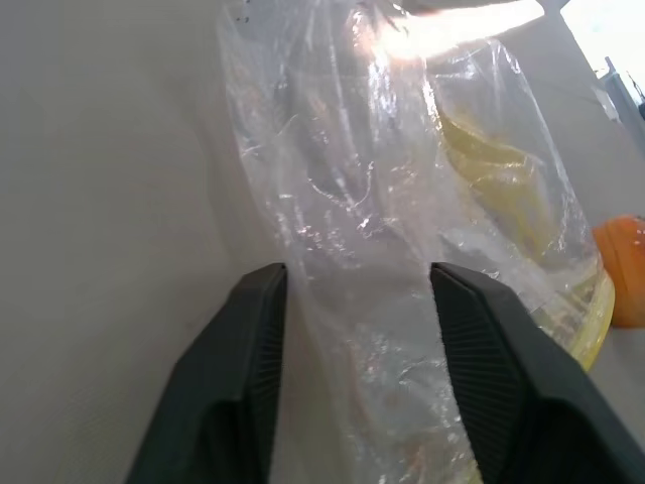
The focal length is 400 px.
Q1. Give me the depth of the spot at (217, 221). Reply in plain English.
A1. 11.0 cm.

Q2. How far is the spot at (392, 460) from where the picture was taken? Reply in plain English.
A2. 9.8 cm or so.

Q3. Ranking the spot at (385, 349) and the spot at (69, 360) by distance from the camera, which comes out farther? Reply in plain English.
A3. Looks like the spot at (385, 349).

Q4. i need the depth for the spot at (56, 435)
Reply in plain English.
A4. Estimated at 7.9 cm.

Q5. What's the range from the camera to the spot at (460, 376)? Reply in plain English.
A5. Around 8.3 cm.

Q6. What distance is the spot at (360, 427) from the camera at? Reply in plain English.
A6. About 9.7 cm.

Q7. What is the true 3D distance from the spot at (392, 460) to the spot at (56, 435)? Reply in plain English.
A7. roughly 7.5 cm

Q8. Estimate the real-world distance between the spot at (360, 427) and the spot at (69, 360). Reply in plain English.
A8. About 6.8 cm apart.

